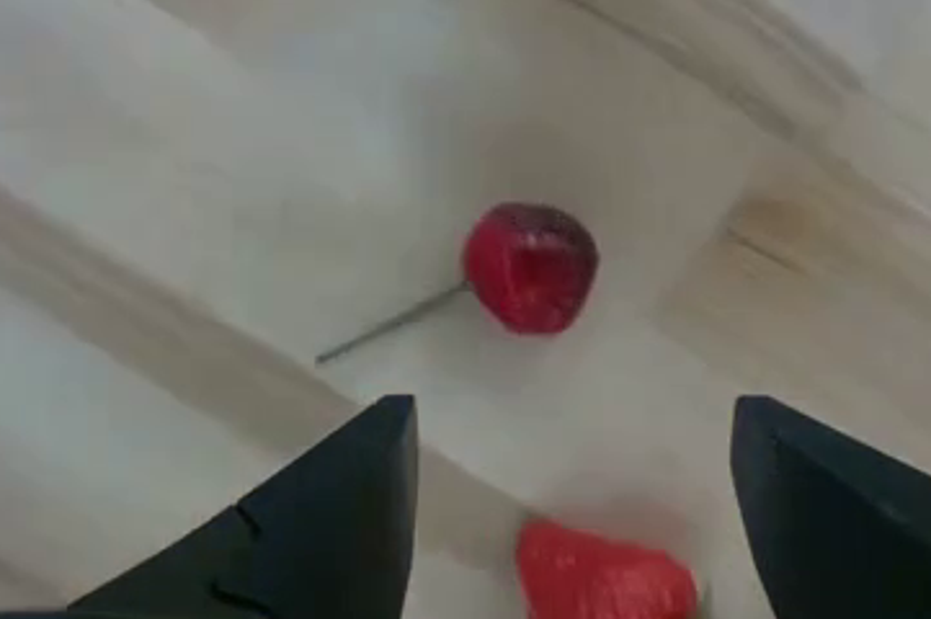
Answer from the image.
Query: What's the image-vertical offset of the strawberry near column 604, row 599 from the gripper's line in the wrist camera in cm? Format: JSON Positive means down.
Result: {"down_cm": 4.7}
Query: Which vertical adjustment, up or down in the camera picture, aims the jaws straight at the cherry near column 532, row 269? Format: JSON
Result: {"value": "up"}
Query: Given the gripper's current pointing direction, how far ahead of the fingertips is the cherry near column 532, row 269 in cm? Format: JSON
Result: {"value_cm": 3.2}
